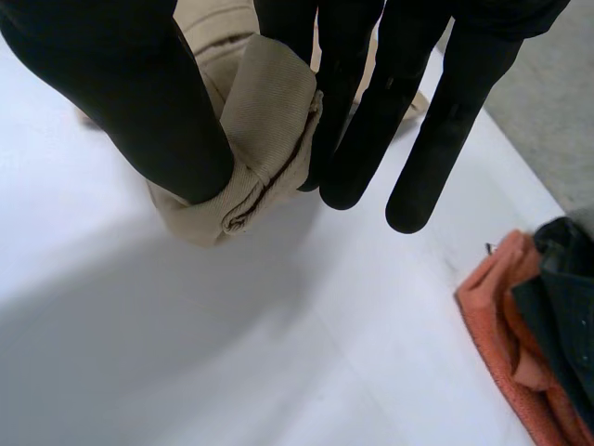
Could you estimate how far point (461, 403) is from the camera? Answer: I'd estimate 26.5 centimeters.
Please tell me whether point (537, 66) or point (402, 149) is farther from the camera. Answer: Point (537, 66) lies farther out.
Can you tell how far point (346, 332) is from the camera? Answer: About 24.0 centimeters.
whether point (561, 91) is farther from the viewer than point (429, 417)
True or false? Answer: True.
